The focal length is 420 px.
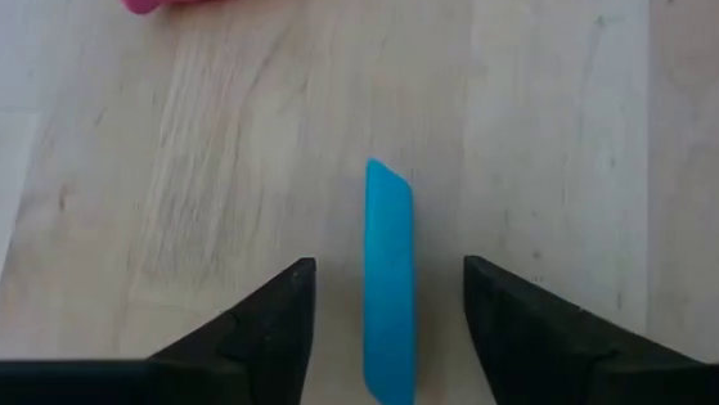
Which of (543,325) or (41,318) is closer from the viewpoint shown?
(543,325)

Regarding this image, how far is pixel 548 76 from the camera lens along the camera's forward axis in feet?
0.341

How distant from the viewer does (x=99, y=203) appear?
11.6cm

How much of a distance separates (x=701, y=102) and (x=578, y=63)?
2.8cm

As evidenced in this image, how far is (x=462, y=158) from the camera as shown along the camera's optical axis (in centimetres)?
10.4

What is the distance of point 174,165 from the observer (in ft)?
0.376

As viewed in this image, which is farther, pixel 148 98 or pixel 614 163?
pixel 148 98

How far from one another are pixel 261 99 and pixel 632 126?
9.3 cm

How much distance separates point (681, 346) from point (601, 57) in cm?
6.9

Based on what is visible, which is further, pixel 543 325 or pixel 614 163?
pixel 614 163

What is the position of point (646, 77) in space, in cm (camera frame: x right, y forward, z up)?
(6.9, 10.1, 3.0)

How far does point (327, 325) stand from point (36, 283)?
3.36 inches

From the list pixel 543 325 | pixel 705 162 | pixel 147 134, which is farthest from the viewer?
pixel 147 134

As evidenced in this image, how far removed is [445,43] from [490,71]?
0.014m

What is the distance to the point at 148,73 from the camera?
120mm

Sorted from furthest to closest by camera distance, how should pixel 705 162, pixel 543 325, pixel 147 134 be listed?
pixel 147 134 → pixel 705 162 → pixel 543 325

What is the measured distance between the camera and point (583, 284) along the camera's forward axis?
9.6 cm

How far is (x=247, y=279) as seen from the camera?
10.7 cm

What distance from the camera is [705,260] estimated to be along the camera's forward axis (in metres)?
0.093

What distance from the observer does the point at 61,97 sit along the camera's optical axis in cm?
12.4

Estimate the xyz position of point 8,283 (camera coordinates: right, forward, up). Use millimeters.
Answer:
(-102, 116, -23)

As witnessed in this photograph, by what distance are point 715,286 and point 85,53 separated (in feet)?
0.582

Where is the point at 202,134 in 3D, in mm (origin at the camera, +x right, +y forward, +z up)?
(-44, 115, 19)
